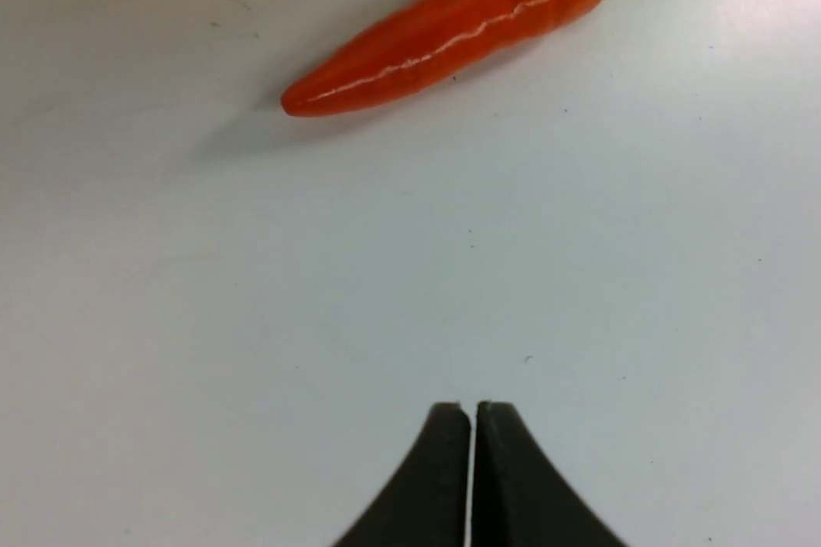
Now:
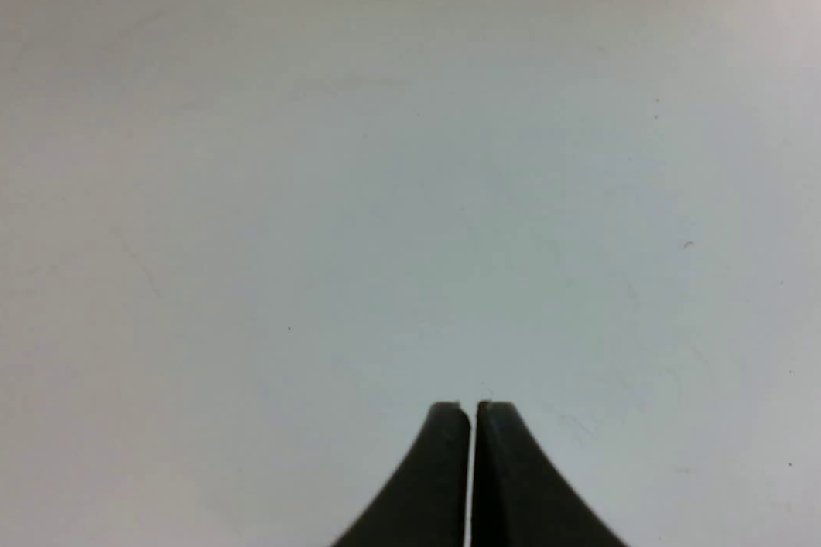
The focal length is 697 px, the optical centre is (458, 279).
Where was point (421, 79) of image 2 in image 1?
[235, 251]
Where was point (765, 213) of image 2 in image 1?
[593, 318]
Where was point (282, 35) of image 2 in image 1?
[83, 233]
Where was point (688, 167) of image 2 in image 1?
[512, 288]
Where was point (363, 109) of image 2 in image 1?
[179, 290]
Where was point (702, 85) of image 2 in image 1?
[509, 213]
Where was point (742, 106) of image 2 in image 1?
[550, 225]
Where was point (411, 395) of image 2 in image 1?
out of view
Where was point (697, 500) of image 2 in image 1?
out of view
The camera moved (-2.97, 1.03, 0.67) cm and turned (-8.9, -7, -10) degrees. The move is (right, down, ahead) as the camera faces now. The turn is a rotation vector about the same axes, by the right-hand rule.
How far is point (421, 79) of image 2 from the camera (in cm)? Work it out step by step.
Match in image 1: (235, 251)
Lens distortion: small
With the camera's turn undone = (235, 251) rotated by (8.9, 7, 10) degrees = (339, 113)
Parallax in x = 339 − 421 = -82 px
Pixels from centre = 339 − 458 = -119 px
Depth = (focal length × move right − pixels from centre × move ahead) ÷ parallax = (697 × (-2.97) − (-119) × 0.67) ÷ (-82) = (-2070.09 − (-79.73)) ÷ (-82) = -1990.36 ÷ (-82) = 24.3 cm
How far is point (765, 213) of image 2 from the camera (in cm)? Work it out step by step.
Match in image 1: (593, 318)
Lens distortion: small
With the camera's turn undone = (593, 318) rotated by (8.9, 7, 10) degrees = (684, 241)
Parallax in x = 684 − 765 = -81 px
Pixels from centre = 684 − 458 = 226 px
Depth = (focal length × move right − pixels from centre × move ahead) ÷ parallax = (697 × (-2.97) − 226 × 0.67) ÷ (-81) = (-2070.09 − 151.42) ÷ (-81) = -2221.51 ÷ (-81) = 27.4 cm
